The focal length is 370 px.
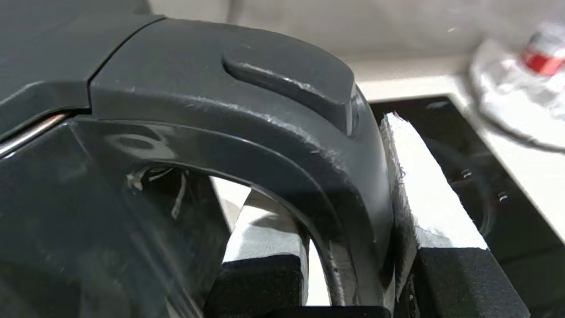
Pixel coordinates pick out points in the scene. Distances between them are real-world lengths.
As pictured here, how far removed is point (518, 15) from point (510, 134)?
0.22 metres

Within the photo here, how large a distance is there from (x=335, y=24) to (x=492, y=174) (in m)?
0.33

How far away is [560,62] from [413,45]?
0.22 m

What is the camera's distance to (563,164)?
0.56 metres

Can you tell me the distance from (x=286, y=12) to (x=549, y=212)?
0.47m

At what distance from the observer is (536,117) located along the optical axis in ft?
1.91

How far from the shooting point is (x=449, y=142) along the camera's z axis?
0.56 m

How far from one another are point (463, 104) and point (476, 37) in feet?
0.42

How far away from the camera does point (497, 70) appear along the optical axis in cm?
58.6

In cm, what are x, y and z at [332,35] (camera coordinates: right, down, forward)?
(7.6, -18.8, 55.4)

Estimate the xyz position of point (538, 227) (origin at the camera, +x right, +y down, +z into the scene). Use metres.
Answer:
(0.347, 0.093, 0.472)

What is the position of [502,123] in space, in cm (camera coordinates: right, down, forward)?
(35.5, -5.6, 56.6)

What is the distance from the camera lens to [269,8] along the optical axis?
1.628ft

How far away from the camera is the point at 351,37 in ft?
1.85

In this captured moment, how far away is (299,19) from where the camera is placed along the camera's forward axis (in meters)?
0.52

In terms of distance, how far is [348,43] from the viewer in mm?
572

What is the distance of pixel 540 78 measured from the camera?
54.0 cm

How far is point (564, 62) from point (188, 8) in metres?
0.57
